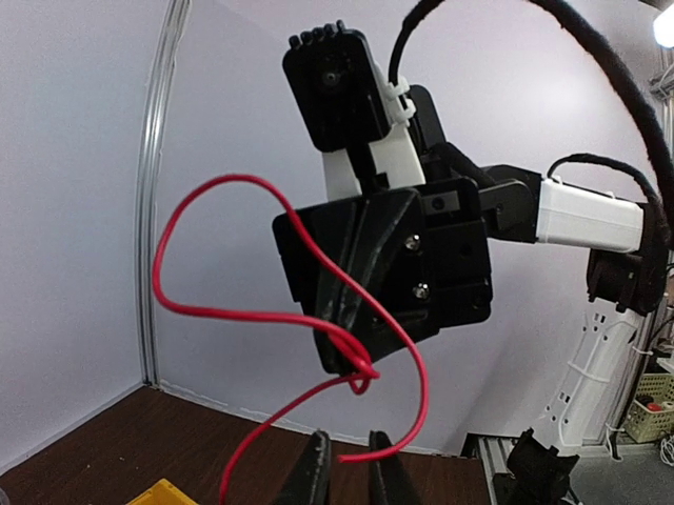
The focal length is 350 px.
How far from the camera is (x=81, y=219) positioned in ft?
1.68

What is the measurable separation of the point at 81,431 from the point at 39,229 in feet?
1.16

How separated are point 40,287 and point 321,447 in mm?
607

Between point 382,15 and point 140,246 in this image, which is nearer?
point 382,15

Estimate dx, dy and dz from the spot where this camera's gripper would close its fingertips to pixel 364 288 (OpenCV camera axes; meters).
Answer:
(0.005, -0.045, 0.013)

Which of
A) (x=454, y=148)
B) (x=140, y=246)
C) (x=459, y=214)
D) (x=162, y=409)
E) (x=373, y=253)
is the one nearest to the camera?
(x=373, y=253)

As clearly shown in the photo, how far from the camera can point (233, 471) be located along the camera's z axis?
46.9cm

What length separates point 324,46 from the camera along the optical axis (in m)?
0.12

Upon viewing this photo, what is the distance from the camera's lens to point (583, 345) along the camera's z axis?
35.1cm

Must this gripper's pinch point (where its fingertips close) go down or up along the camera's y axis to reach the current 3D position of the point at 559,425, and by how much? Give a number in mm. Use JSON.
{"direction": "down", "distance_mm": 142}

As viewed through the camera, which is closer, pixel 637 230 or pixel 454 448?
pixel 637 230

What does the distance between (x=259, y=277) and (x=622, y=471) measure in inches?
31.14

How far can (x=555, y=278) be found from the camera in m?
0.54

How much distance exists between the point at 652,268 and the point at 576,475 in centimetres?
42.1

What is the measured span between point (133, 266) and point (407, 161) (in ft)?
2.28

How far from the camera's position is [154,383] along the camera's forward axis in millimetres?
712

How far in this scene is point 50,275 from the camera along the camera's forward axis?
0.45 m

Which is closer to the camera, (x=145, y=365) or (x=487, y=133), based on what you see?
(x=487, y=133)

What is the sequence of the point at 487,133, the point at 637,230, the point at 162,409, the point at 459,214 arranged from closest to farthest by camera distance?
the point at 459,214 < the point at 637,230 < the point at 487,133 < the point at 162,409

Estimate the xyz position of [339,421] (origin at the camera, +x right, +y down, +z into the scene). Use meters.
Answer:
(-0.012, 0.309, 0.647)

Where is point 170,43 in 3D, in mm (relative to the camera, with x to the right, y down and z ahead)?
(-381, -476, 604)

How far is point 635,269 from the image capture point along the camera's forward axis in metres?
0.30

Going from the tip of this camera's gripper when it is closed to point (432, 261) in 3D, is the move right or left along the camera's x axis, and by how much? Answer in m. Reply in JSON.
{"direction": "right", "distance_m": 0.036}

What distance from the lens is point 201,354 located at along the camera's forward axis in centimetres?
69.0

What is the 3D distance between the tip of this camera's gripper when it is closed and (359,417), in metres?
0.60

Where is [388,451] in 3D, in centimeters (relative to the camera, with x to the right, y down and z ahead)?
(1.0, 4.7, 7.9)

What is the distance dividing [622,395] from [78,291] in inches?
41.39
